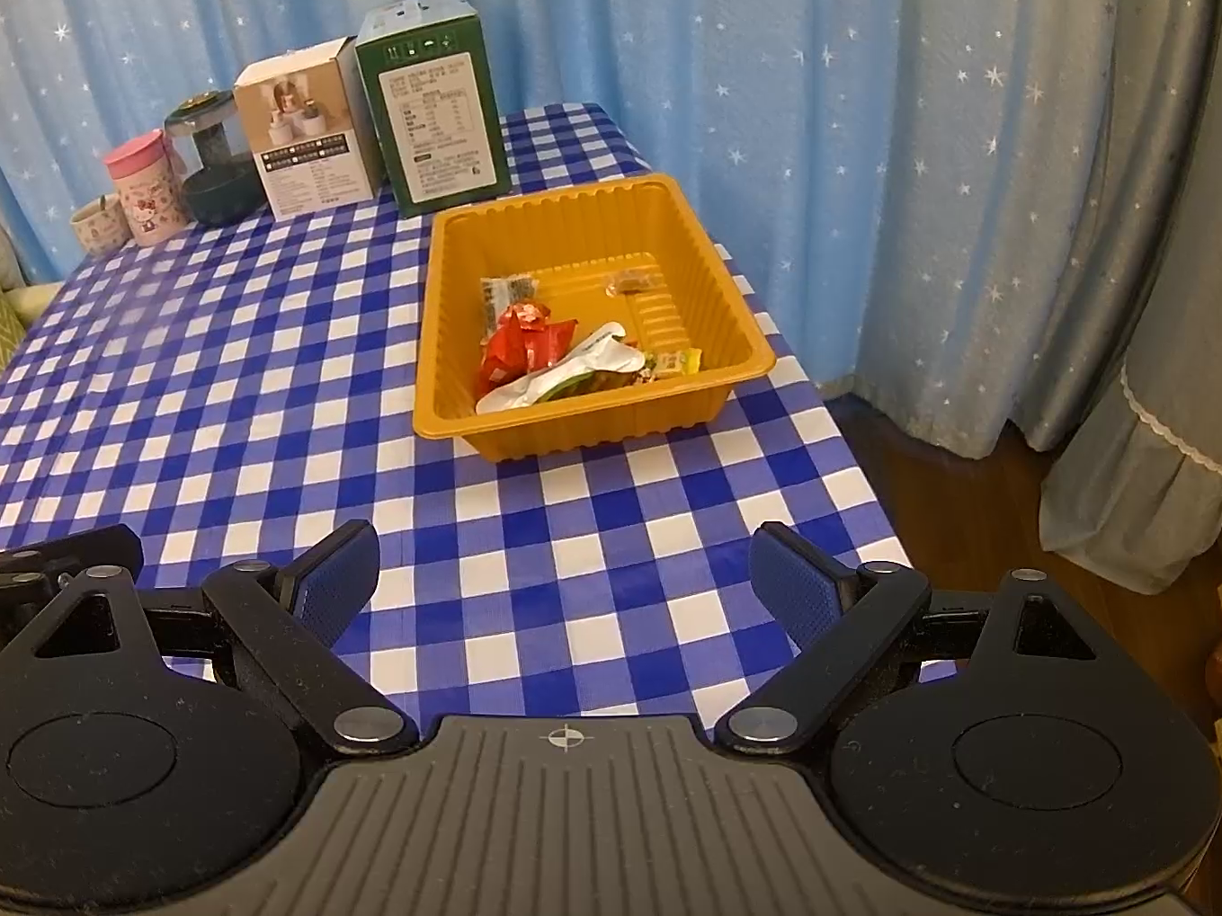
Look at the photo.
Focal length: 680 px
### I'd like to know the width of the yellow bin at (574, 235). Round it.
roughly 21 cm

